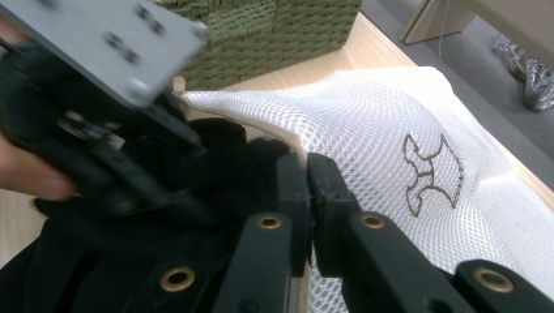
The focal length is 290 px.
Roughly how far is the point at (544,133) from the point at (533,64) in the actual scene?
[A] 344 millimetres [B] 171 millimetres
A
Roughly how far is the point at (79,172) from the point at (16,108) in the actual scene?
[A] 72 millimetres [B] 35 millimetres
B
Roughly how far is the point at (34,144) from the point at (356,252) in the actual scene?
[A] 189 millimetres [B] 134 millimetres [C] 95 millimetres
B
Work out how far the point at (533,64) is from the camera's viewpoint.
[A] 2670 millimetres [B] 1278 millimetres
B
